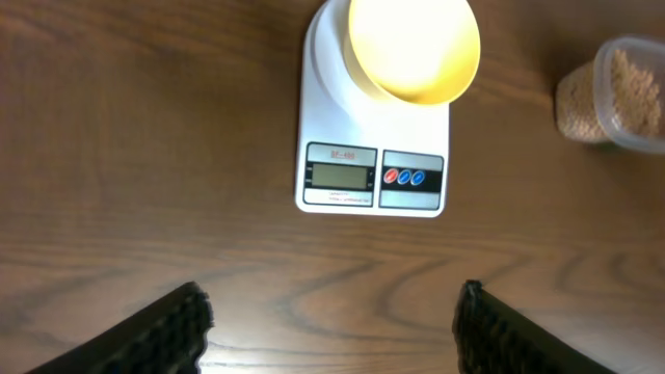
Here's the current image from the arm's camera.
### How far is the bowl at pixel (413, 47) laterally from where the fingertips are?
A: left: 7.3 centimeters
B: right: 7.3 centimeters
B: right: 7.3 centimeters

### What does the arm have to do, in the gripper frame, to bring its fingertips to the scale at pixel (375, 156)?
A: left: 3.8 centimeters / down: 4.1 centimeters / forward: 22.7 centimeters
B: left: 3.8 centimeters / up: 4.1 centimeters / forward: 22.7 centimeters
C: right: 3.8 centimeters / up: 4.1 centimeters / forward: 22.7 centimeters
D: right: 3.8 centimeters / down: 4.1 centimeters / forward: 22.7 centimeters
D: right: 3.8 centimeters / down: 4.1 centimeters / forward: 22.7 centimeters

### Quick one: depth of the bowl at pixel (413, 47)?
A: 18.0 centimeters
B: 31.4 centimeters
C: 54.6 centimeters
B: 31.4 centimeters

